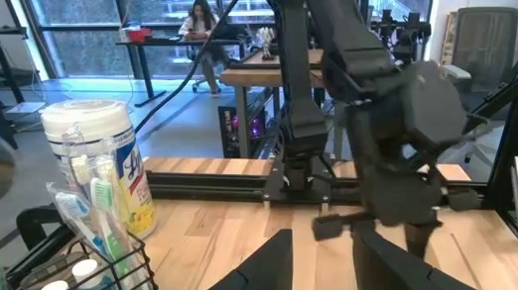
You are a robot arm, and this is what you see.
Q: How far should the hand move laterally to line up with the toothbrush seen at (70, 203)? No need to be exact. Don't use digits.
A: left: twenty-one centimetres
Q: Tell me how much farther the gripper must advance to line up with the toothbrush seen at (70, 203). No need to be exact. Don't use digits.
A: sixteen centimetres
